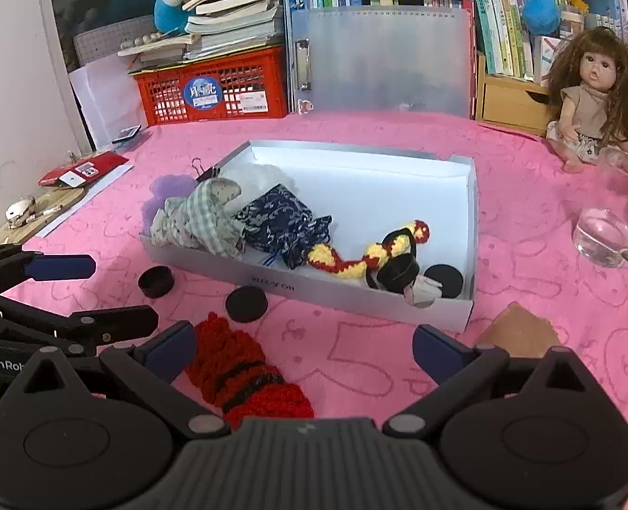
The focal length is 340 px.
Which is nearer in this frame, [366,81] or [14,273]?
[14,273]

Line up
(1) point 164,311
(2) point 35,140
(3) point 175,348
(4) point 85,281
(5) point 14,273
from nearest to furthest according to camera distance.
(3) point 175,348
(5) point 14,273
(1) point 164,311
(4) point 85,281
(2) point 35,140

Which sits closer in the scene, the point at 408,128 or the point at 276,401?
the point at 276,401

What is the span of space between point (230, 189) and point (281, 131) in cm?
34.8

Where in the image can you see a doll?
(591, 97)

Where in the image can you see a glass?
(607, 230)

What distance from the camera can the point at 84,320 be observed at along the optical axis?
140mm

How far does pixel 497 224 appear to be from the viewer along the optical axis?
1.046 ft

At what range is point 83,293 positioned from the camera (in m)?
0.300

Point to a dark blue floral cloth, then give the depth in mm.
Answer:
(282,221), 301 mm

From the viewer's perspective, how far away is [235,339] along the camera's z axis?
0.196 metres

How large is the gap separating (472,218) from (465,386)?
0.259m

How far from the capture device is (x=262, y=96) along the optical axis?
0.629 metres

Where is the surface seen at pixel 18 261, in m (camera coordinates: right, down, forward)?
(-0.203, 0.006, 0.172)

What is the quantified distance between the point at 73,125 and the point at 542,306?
83.2cm

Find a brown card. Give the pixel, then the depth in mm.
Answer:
(517,332), 222 mm

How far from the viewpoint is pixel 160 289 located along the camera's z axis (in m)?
0.285

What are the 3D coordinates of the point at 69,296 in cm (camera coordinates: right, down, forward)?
(-26.0, 4.7, 29.8)

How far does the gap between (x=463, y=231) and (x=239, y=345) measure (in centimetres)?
23.6

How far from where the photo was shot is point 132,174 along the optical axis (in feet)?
1.696

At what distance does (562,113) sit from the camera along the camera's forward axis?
401mm

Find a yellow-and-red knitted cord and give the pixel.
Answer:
[375, 257]
